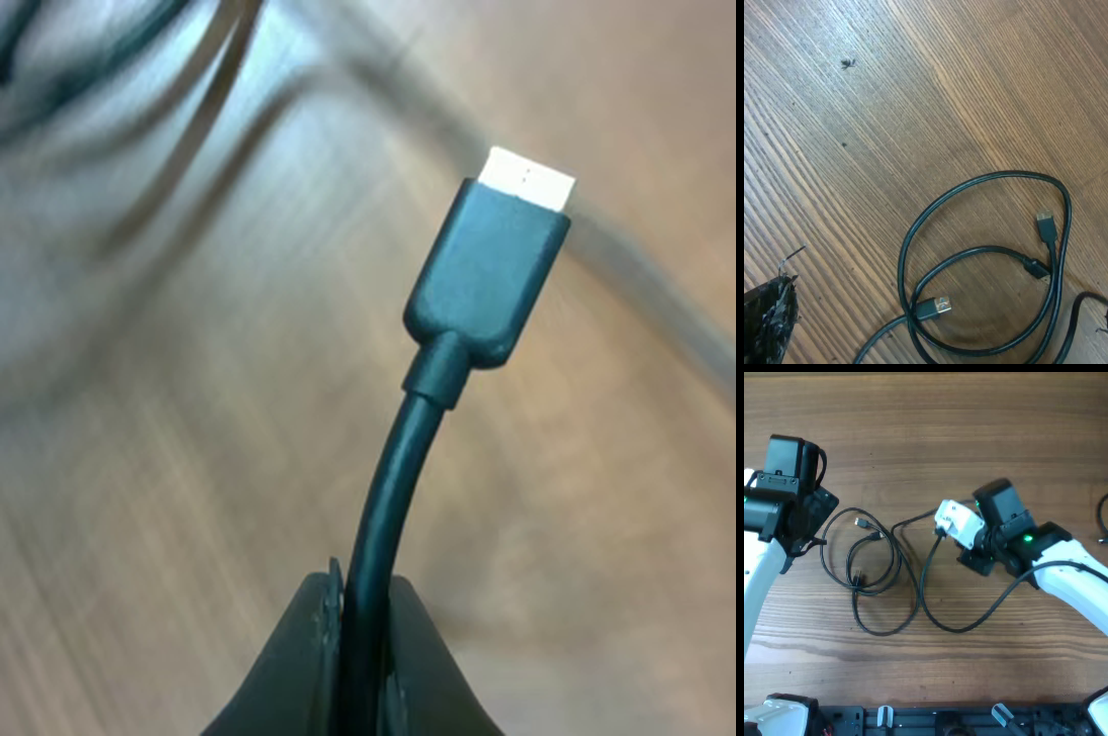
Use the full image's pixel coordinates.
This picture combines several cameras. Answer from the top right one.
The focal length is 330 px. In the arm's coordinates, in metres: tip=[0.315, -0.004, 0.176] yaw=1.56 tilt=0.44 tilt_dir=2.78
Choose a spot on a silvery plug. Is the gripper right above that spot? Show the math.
Silvery plug: pixel (935, 305)
Spot straight below the gripper: (920, 213)
Offset right in the image ≈ 0.014 m
Offset up in the image ≈ -0.083 m
Image right, in the arm's axes = (cos(yaw), sin(yaw)) = (cos(1.56), sin(1.56)) = (0.011, 1.000)
Image up, in the arm's axes = (-sin(yaw), cos(yaw)) = (-1.000, 0.011)
Move = offset right × image right + offset up × image up = 0.014 × (0.011, 1.000) + (-0.083) × (-1.000, 0.011) = (0.083, 0.013) m
Goal = tip + move = (0.315, -0.004) + (0.083, 0.013) = (0.398, 0.009) m
Distance to move = √(0.083² + 0.013²) = 0.084 m
Lined up (within 0.02 m)? 0.084 ≥ 0.02, so no
